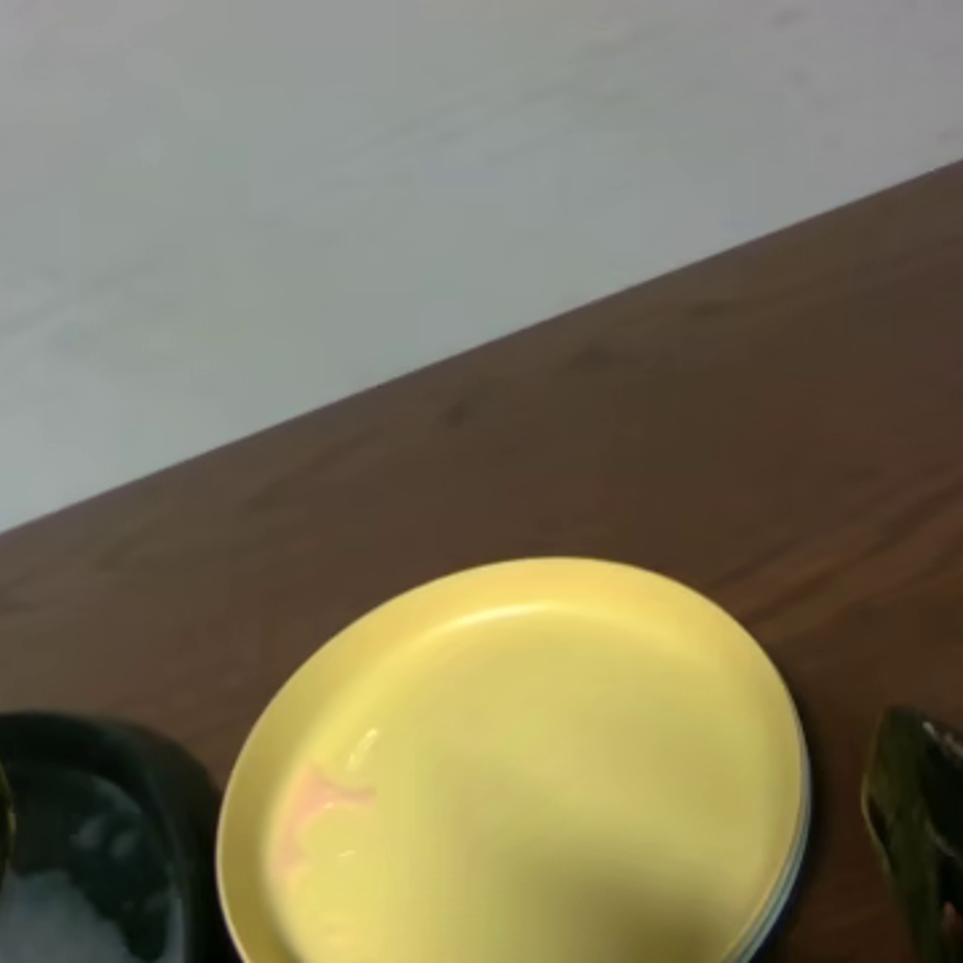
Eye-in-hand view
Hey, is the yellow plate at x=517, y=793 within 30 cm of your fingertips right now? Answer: Yes
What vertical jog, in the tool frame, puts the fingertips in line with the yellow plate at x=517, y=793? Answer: Down: 14.5 cm
